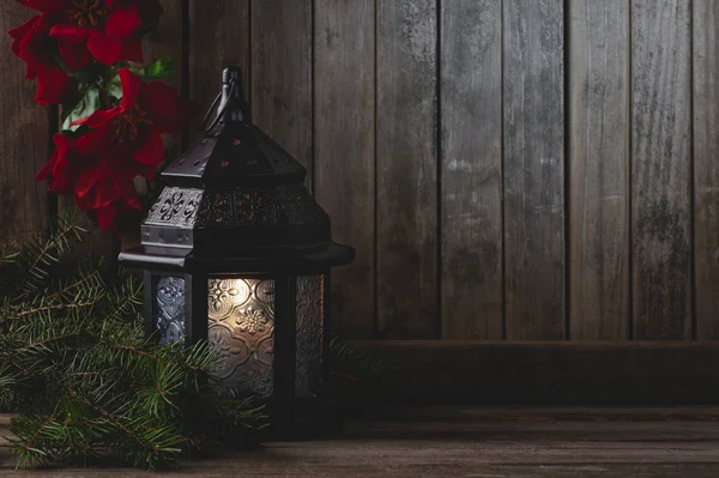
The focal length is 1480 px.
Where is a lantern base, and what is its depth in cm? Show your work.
Location: (302, 419)
Edges: (261, 431), (340, 415)
Apparent size = sqrt((340 - 261)^2 + (431 - 415)^2) = 81 px
True size ≈ 5.7 cm
Depth = focal length * true size / apparent size = 1480 * 5.7 / 81 = 104.1 cm
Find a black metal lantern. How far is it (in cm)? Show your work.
Location: (242, 255)
Edges: (223, 73), (281, 406)
Apparent size = sqrt((281 - 223)^2 + (406 - 73)^2) = 338 px
True size ≈ 23.4 cm
Depth = focal length * true size / apparent size = 1480 * 23.4 / 338 = 102.5 cm
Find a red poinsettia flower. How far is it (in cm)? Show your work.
Location: (136, 122)
Edges: (82, 152), (180, 98)
Apparent size = sqrt((180 - 82)^2 + (152 - 98)^2) = 112 px
True size ≈ 8.6 cm
Depth = focal length * true size / apparent size = 1480 * 8.6 / 112 = 113.6 cm
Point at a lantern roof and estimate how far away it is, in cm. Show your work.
Location: (235, 201)
Edges: (165, 170), (352, 256)
Apparent size = sqrt((352 - 165)^2 + (256 - 170)^2) = 206 px
True size ≈ 14.2 cm
Depth = focal length * true size / apparent size = 1480 * 14.2 / 206 = 102.0 cm
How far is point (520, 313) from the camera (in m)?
1.21
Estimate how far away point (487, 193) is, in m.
1.20
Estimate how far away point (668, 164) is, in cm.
119.6
